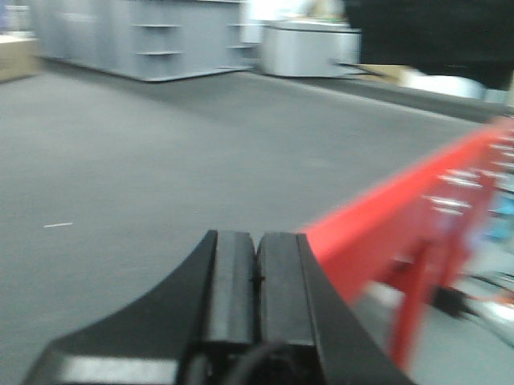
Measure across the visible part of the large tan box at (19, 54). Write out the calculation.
True size ~ 9.1 cm
Opposite edges: (19, 38), (19, 77)
Size in pixels = 77 - 38 = 39 px
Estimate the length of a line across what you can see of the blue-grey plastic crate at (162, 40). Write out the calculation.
True size ~ 53.7 cm
Opposite edges: (40, 40), (239, 40)
Size in pixels = 239 - 40 = 199 px
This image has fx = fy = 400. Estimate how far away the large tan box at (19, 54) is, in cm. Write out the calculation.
Distance = focal length * true size / size in pixels = 400 * 9.1 / 39 = 93.3 cm
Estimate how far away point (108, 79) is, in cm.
101.0
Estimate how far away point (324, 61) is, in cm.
116.4
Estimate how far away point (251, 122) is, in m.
0.741
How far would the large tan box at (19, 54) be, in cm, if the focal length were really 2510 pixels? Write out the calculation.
Distance = focal length * true size / size in pixels = 2510 * 9.1 / 39 = 585.7 cm
